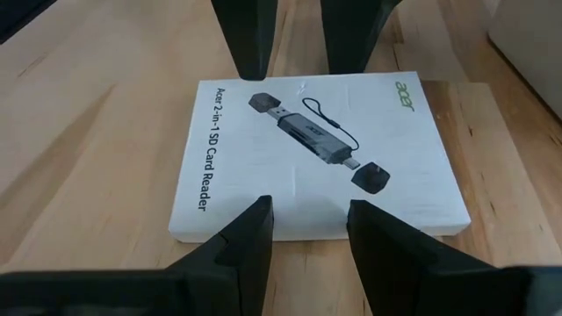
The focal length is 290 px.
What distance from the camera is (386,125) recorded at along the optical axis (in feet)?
0.430

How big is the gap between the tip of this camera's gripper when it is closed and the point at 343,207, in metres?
0.012

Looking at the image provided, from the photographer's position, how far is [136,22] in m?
0.183

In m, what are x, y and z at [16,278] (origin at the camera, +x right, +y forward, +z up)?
(-0.034, 0.035, -0.015)

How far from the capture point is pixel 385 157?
0.122 metres

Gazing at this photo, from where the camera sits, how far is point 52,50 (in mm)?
169

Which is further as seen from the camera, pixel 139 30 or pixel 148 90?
pixel 139 30

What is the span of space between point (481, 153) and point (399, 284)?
0.086 m

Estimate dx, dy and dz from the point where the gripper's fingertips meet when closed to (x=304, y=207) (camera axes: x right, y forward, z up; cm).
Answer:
(-0.3, 0.2, 0.0)

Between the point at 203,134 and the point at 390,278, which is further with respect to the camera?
the point at 203,134

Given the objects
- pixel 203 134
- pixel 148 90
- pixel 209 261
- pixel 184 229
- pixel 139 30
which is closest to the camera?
pixel 209 261

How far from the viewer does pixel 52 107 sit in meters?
0.146

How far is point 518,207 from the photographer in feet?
0.364

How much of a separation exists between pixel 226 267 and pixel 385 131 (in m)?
0.098

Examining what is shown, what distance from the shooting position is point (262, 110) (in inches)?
5.41

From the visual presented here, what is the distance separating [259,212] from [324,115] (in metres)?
0.064

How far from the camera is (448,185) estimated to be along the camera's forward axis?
113mm

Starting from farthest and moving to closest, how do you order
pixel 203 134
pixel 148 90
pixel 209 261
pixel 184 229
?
pixel 148 90
pixel 203 134
pixel 184 229
pixel 209 261

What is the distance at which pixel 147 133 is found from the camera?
0.445 ft

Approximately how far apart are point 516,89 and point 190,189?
169mm

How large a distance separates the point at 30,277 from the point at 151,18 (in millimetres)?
192

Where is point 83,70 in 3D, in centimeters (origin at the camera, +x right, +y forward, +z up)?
(-11.4, 16.0, 5.0)

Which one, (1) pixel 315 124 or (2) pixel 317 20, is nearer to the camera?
(1) pixel 315 124

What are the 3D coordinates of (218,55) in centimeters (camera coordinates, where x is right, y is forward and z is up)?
(-3.9, 16.5, 6.0)

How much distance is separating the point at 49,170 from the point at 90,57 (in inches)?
2.99

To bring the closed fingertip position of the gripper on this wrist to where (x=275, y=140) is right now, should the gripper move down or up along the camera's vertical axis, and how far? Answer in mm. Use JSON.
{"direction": "up", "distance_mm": 27}

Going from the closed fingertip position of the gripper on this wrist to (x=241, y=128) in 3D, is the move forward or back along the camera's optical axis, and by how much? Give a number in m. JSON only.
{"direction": "forward", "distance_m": 0.023}
